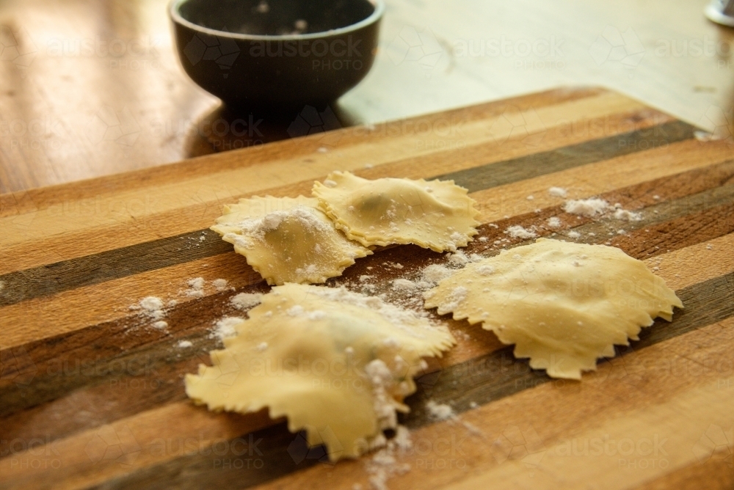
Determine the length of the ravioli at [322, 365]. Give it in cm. 7.3 centimetres.
